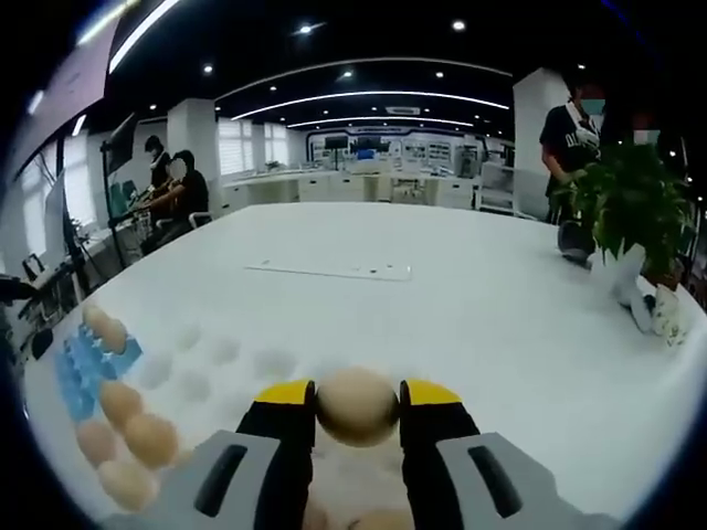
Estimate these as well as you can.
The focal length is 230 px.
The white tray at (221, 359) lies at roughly 17 cm from the camera.
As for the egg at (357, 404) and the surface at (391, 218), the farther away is the surface at (391, 218).
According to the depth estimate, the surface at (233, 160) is 478 cm from the camera.
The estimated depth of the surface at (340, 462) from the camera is 10 cm.
